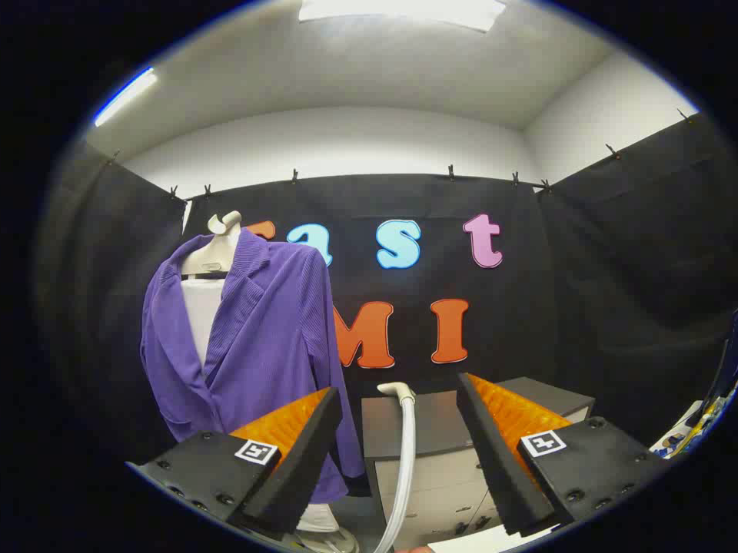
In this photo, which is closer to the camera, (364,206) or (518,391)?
(518,391)

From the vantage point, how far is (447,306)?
3.382ft

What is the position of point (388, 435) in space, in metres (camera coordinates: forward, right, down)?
(0.412, 0.028, 0.369)

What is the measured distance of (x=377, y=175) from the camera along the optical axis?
1209 mm

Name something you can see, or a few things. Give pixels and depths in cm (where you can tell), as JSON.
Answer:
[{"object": "purple ribbed jacket", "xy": [264, 338], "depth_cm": 36.8}, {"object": "pale steamer hose", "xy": [403, 461]}, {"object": "pale hanger", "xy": [214, 250]}]

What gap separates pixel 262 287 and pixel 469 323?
35.39 inches

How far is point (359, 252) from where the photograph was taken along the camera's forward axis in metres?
1.087

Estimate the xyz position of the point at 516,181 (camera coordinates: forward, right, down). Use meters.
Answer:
(1.167, 0.819, -0.643)

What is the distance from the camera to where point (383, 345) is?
1000 millimetres

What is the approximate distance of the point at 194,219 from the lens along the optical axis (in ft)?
3.921

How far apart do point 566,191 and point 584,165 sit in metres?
0.699

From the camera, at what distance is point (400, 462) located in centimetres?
31.4

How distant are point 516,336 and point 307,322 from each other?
1002mm

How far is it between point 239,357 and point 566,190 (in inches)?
61.55

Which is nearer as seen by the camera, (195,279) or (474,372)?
(195,279)

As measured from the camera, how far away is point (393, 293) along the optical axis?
1045 mm

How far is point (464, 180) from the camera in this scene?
1189 mm

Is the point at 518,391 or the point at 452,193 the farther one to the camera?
the point at 452,193
